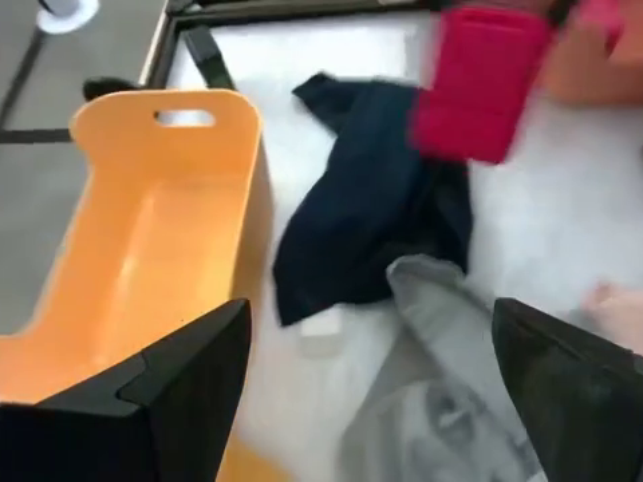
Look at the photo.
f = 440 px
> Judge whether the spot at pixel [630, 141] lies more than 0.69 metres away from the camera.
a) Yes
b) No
b)
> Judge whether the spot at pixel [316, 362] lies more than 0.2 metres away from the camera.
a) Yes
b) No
a)
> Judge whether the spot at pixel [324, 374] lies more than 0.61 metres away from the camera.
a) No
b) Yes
a)
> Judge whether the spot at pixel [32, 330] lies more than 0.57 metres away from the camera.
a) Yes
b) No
b)
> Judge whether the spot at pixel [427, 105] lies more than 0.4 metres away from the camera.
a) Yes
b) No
b)
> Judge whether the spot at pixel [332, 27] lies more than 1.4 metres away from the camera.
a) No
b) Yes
a)
